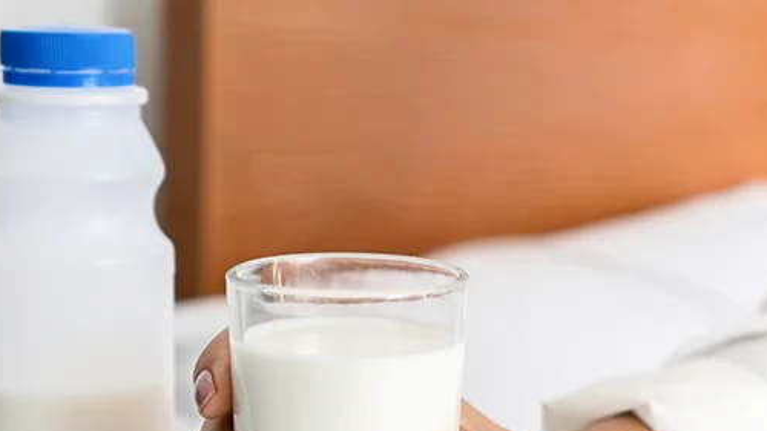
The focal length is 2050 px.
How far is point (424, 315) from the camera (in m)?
0.614
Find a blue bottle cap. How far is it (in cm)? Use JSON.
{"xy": [68, 57], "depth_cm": 64.9}
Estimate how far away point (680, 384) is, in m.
0.806
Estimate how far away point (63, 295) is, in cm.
65.9
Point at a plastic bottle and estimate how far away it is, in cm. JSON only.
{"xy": [75, 327], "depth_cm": 66.2}
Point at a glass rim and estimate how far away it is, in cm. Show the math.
Position in the image: (352, 295)
Endpoints: (226, 276), (468, 276)
Apparent span = 468 - 226 = 242 px
Real span ≈ 7.3 cm
Distance from the camera = focal length × real span / apparent span = 2050 × 7.3 / 242 = 61.8 cm
